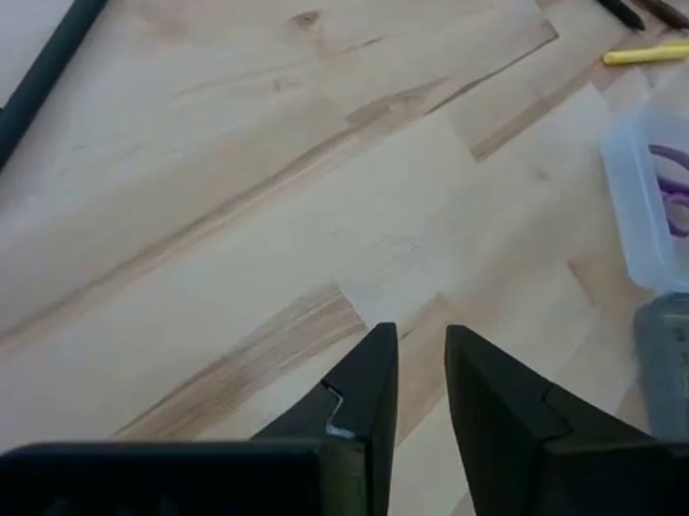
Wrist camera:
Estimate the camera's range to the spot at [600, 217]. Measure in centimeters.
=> The distance from the camera to the spot at [600, 217] is 32.0 cm.
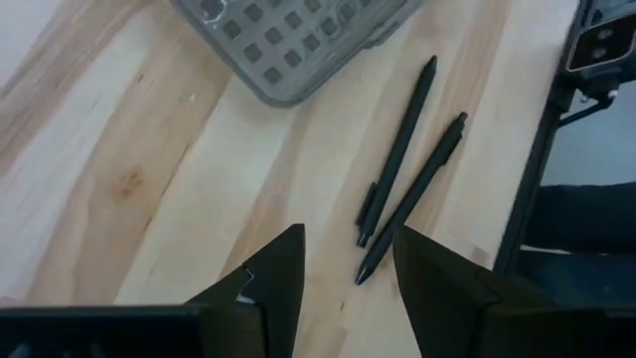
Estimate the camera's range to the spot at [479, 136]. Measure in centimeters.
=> The distance from the camera to the spot at [479, 136] is 24.9 cm.
